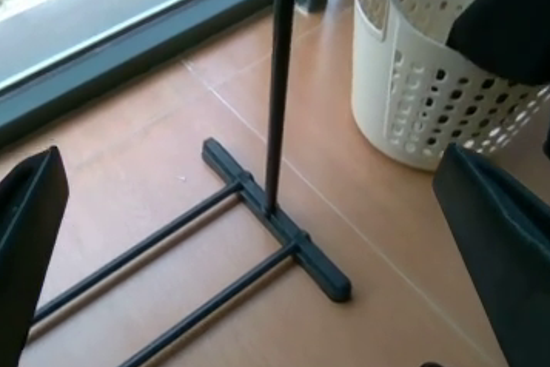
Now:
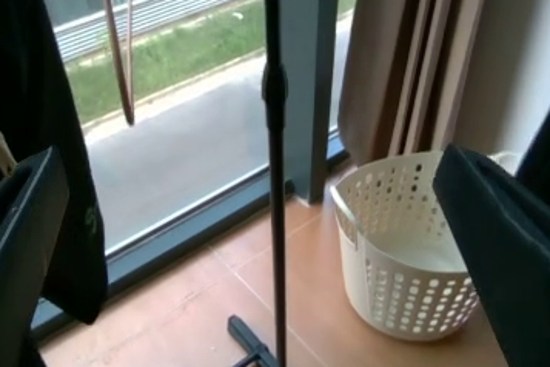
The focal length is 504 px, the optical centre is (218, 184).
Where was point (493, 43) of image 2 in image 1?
out of view
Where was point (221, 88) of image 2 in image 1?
out of view
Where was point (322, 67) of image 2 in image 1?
out of view
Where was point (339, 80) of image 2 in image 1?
out of view
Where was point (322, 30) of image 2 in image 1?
out of view
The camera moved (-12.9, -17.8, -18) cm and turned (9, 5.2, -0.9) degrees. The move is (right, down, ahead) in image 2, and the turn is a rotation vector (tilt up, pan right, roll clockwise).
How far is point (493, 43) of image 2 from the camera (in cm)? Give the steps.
Same point in image 1: out of view, so can't triangulate
Estimated depth: about 131.2 cm
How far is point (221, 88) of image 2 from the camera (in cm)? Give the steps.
Same point in image 1: out of view, so can't triangulate
Estimated depth: about 126.8 cm
